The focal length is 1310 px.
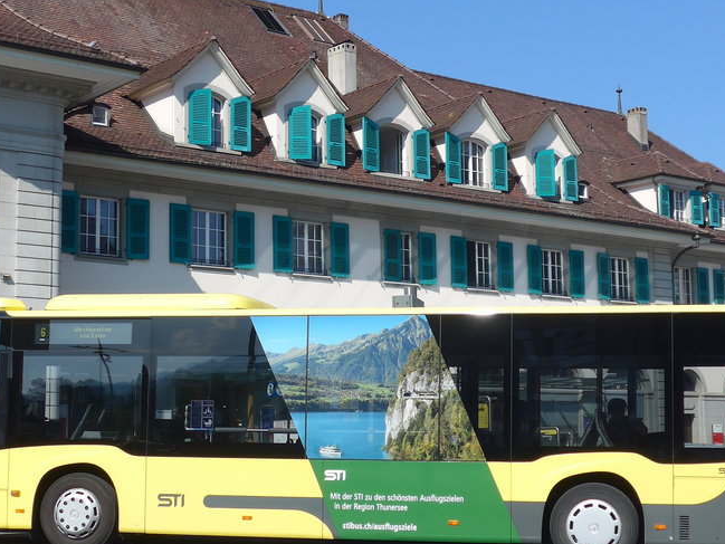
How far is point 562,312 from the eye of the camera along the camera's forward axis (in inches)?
592

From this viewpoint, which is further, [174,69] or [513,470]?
[174,69]

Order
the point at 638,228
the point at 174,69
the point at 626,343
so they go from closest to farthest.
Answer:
the point at 626,343
the point at 174,69
the point at 638,228

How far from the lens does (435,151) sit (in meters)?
37.7

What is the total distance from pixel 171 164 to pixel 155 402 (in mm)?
15669

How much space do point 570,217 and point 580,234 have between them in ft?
4.46

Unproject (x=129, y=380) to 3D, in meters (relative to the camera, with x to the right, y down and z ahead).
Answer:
(-2.84, 1.32, 15.92)

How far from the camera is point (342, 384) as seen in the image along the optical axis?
1529 cm

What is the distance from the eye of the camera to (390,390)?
1522 centimetres

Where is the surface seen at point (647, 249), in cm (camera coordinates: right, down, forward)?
(926, -73, 4255)

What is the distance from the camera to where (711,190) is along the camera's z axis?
46.2 meters

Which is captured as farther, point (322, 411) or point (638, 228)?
point (638, 228)

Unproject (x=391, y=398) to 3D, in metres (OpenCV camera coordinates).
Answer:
(0.34, 1.47, 15.21)

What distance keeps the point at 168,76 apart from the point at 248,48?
7.61m

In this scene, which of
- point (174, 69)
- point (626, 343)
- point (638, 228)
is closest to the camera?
point (626, 343)

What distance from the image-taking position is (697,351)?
14.7 metres

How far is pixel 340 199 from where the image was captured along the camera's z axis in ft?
112

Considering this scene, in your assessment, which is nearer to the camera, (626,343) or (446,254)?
(626,343)

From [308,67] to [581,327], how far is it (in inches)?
813

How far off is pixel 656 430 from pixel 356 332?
11.8ft

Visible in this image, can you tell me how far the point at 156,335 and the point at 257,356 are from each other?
133 cm

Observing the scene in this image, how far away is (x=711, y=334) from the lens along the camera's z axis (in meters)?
14.7

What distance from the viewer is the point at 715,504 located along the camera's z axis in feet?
47.0
